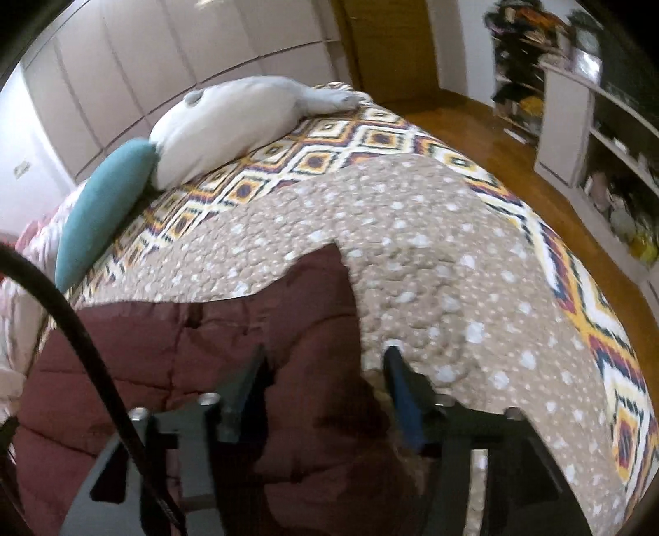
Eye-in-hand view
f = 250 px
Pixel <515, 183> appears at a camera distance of 41 inches.
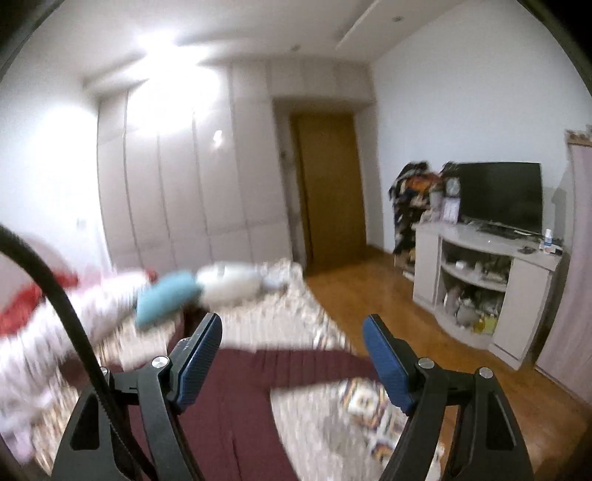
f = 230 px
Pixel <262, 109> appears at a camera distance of 80 inches.
